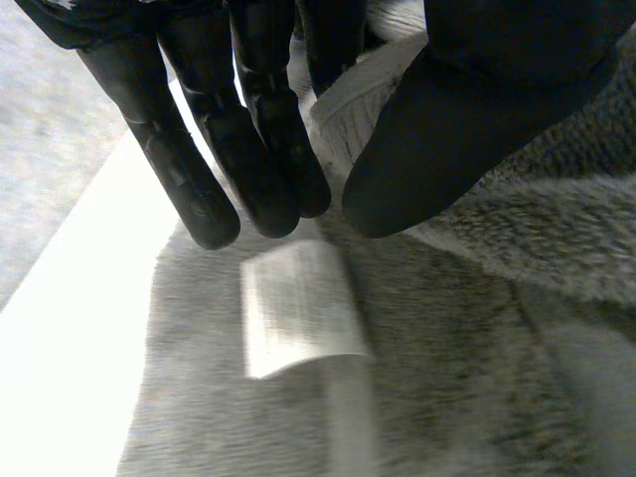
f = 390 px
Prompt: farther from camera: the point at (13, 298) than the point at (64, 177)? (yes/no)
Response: no

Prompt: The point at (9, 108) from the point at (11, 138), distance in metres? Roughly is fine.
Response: 0.05 m

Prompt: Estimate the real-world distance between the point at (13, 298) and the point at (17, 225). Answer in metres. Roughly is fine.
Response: 0.11 m

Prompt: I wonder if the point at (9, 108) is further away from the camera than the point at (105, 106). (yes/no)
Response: no

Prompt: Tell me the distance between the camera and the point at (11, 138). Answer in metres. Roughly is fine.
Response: 0.59 m

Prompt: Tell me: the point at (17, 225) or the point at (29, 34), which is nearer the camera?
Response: the point at (17, 225)

